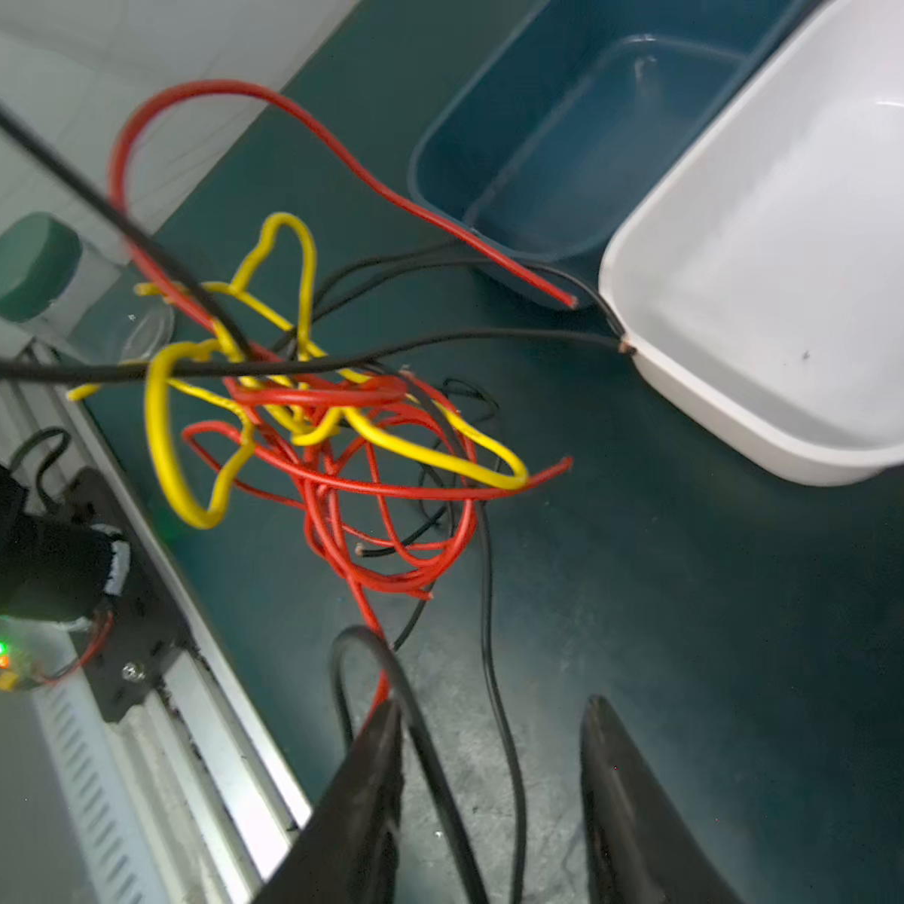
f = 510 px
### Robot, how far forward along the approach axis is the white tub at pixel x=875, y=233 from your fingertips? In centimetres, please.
~22.9 cm

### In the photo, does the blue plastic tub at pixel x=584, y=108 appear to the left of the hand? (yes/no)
no

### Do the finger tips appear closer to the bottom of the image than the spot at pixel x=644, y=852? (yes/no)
no

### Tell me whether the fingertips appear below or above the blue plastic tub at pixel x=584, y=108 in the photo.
below

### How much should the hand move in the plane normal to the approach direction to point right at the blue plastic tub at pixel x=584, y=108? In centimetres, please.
7.5 cm right, 12.2 cm up

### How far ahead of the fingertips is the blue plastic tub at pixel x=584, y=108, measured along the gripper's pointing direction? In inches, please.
~15.2 in

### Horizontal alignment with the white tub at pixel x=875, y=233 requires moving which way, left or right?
right

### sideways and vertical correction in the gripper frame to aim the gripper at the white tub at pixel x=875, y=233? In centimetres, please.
21.1 cm right, 5.5 cm up

